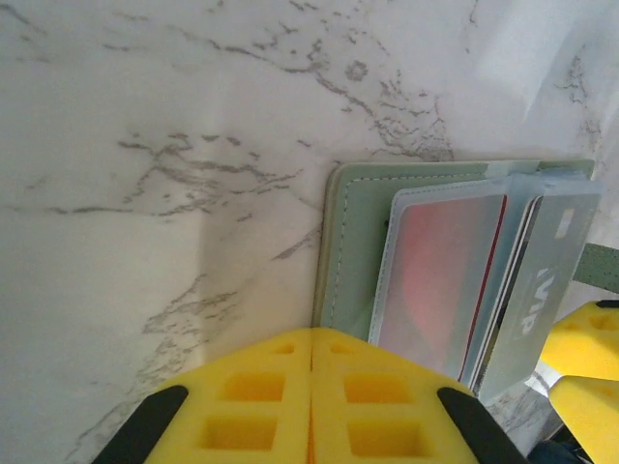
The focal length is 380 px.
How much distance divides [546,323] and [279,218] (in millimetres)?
144

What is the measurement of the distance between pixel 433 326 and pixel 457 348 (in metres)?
0.022

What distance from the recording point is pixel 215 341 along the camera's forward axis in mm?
75

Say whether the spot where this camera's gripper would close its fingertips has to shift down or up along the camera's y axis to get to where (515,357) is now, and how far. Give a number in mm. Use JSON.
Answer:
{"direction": "down", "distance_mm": 22}

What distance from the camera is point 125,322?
0.062m

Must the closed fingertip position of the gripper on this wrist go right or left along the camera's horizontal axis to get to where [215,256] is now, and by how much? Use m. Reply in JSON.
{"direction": "left", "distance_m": 0.018}

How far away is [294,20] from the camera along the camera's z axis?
0.212 ft

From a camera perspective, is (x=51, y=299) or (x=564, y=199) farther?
(x=564, y=199)

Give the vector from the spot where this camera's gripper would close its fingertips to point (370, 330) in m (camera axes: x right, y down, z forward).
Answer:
(0.015, -0.004, 0.000)

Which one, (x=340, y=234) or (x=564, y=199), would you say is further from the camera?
(x=564, y=199)

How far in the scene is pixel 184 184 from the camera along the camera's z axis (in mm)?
62

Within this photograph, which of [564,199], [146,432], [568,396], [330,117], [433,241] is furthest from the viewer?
[568,396]

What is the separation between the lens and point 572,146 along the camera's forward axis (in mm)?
161

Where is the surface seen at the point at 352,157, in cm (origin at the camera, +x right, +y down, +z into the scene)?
(1.0, -1.6, 8.3)

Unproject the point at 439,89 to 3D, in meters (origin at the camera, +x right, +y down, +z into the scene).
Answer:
(0.033, -0.035, 0.094)

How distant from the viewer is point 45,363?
0.186 ft

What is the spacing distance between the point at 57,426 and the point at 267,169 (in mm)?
55

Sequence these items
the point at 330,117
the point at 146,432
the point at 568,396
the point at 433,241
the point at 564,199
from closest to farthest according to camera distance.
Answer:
the point at 146,432
the point at 330,117
the point at 433,241
the point at 564,199
the point at 568,396

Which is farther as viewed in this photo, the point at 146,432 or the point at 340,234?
the point at 340,234

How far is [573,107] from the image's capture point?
0.149m

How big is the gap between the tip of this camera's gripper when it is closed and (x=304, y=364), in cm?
2.5

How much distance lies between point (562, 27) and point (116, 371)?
15.9cm

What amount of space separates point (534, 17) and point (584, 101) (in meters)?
0.065

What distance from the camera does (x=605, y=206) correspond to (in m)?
0.224

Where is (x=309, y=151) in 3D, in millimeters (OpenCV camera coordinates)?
(0, -16, 75)

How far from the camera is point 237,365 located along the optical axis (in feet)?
0.231

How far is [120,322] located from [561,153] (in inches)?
6.78
